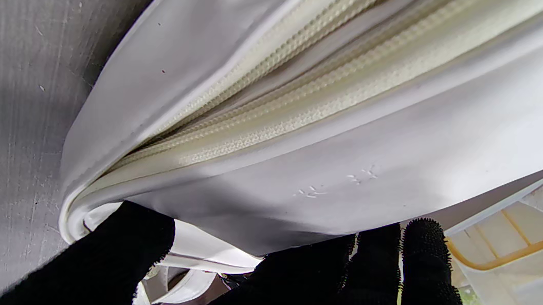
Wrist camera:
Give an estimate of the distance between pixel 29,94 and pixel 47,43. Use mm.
29

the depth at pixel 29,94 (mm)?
124

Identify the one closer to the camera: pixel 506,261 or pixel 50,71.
pixel 50,71

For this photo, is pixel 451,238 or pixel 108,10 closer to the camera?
pixel 108,10

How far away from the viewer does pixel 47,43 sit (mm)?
109

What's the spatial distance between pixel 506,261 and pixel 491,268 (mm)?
26

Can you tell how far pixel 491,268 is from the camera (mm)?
476

